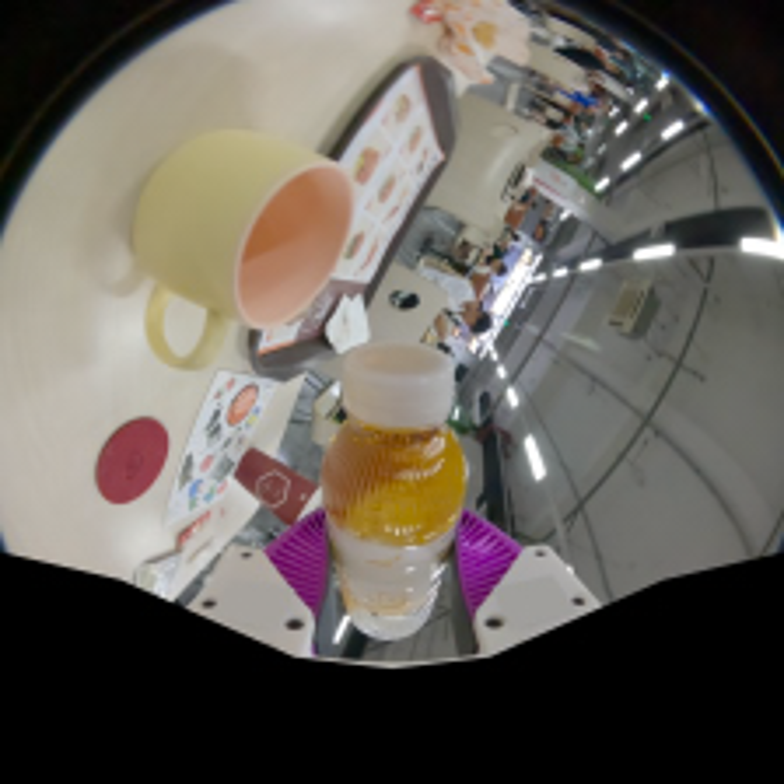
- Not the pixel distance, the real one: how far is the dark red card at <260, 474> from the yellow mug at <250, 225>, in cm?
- around 39.1 centimeters
